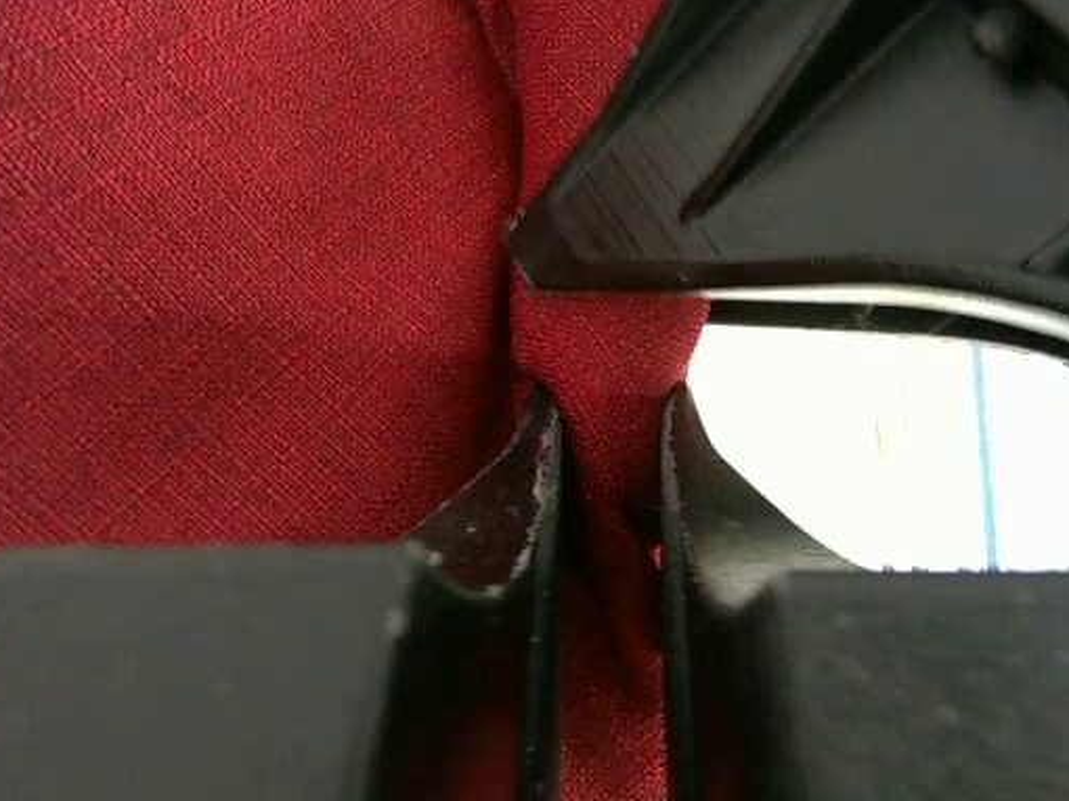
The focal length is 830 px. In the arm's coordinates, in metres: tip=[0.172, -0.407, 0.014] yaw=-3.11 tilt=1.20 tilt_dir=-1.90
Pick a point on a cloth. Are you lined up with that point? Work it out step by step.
Cloth: pixel (277, 45)
Spot straight below the gripper: (612, 404)
Error right in the picture ≈ -0.061 m
Error up in the picture ≈ 0.052 m
Picture right, in the arm's axes = (cos(yaw), sin(yaw)) = (cos(-3.11), sin(-3.11)) = (-1.000, -0.032)
Picture up, in the arm's axes = (-sin(yaw), cos(yaw)) = (0.032, -1.000)
Move = error right × picture right + error up × picture up = -0.061 × (-1.000, -0.032) + 0.052 × (0.032, -1.000) = (0.063, -0.050) m
Goal = tip + move = (0.172, -0.407) + (0.063, -0.050) = (0.235, -0.457) m
Distance to move = √(0.063² + (-0.050)²) = 0.080 m
Lined up (within 0.02 m)? 0.080 ≥ 0.02, so no
